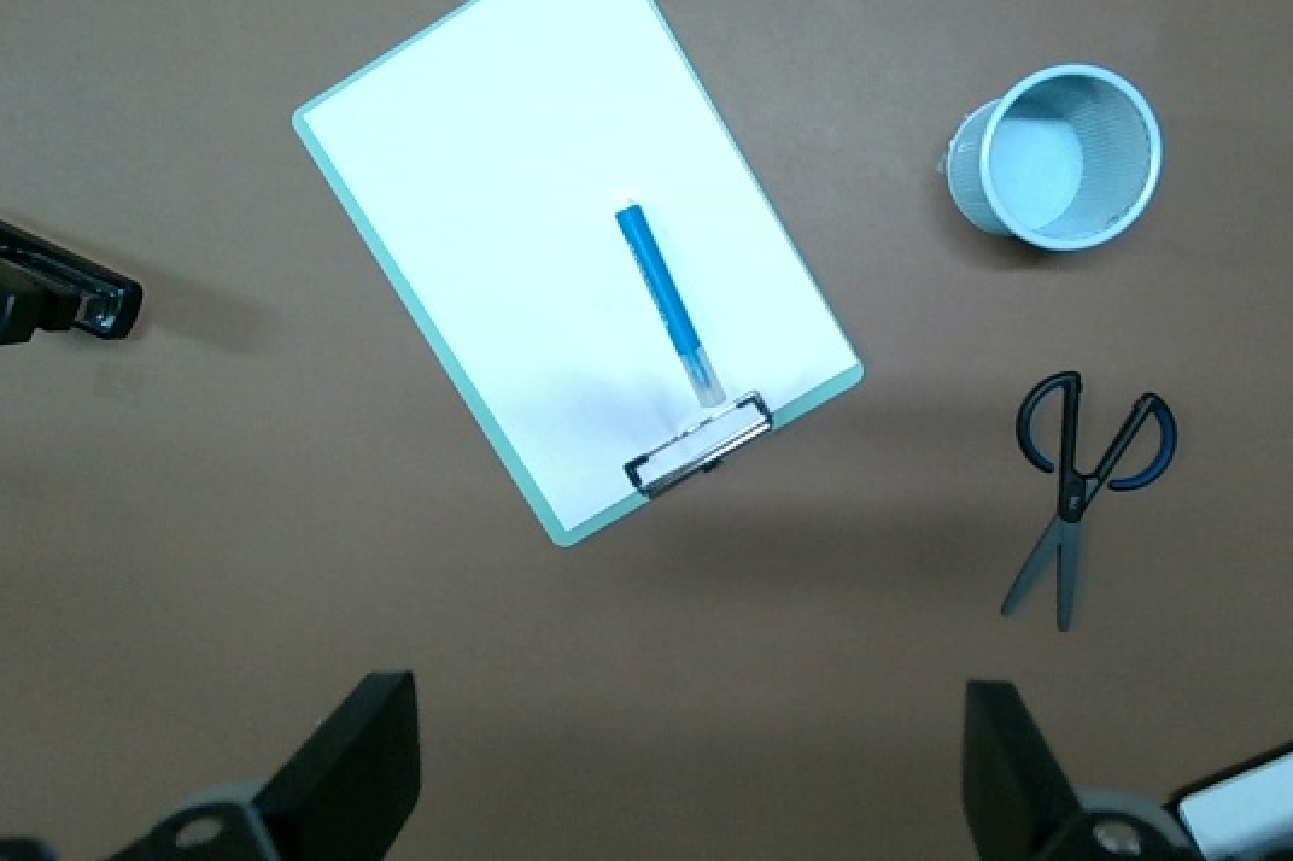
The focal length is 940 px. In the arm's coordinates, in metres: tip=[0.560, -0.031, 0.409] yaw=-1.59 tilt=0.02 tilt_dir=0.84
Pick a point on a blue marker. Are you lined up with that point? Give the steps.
Blue marker: pixel (635, 225)
Where the gripper would land: (747, 393)
Gap right in the image ~ -0.064 m
Gap up in the image ~ 0.102 m
Image right, in the arm's axes = (cos(yaw), sin(yaw)) = (cos(-1.59), sin(-1.59)) = (-0.019, -1.000)
Image up, in the arm's axes = (-sin(yaw), cos(yaw)) = (1.000, -0.019)
Move = gap right * image right + gap up * image up = -0.064 * (-0.019, -1.000) + 0.102 * (1.000, -0.019) = (0.103, 0.062) m
New position = tip + move = (0.560, -0.031) + (0.103, 0.062) = (0.663, 0.031) m
Distance to move = sqrt(0.103**2 + 0.062**2) = 0.120 m
Lined up (within 0.02 m)? 0.120 >= 0.02, so no
